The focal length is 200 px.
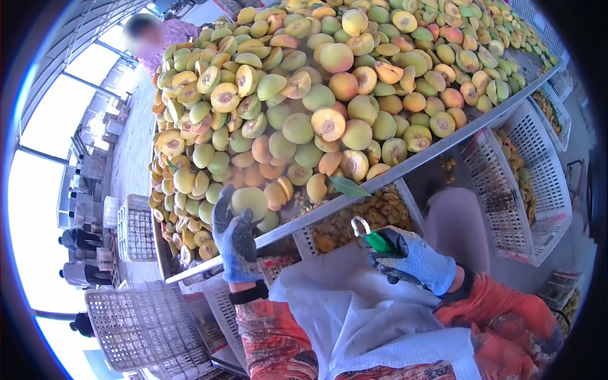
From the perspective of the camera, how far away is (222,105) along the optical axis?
34.6 cm

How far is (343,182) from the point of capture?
1.204 ft

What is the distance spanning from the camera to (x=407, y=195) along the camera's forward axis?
1.567 ft

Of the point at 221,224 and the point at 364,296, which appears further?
the point at 364,296

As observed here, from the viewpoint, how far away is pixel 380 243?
255mm

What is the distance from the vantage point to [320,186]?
395mm

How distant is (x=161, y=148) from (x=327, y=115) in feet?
1.383

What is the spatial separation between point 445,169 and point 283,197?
713 millimetres

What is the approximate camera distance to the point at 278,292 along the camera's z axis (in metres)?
0.451

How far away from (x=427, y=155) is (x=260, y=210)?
328mm

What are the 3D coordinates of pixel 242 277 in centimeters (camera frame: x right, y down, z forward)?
(-10.3, 13.2, 28.2)

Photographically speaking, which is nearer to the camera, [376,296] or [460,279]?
[460,279]

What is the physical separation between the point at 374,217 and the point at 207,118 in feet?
1.712

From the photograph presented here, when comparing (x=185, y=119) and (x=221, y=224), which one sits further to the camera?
(x=185, y=119)

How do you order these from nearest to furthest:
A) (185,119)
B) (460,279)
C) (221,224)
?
1. (460,279)
2. (221,224)
3. (185,119)

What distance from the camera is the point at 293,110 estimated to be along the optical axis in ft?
1.252

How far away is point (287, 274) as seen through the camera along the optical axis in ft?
1.678

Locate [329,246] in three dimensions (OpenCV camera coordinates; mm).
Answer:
(75, 164, 598)

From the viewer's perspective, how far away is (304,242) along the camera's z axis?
0.598 metres

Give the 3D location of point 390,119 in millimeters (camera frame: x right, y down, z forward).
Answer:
(169, -152, 344)

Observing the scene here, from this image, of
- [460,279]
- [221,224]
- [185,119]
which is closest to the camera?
[460,279]

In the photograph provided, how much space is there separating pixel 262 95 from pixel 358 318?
20.22 inches

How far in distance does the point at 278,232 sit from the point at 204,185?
0.221 meters
